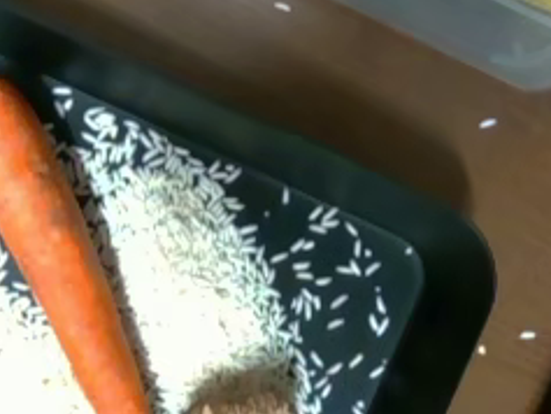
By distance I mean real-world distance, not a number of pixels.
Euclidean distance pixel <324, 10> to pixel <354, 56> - 20 millimeters.
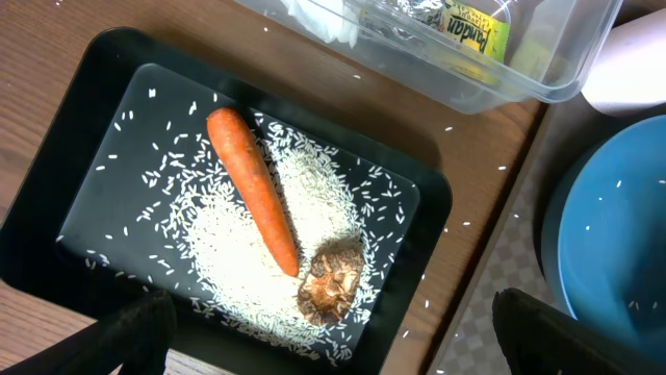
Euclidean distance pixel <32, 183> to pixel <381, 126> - 256 millimeters.
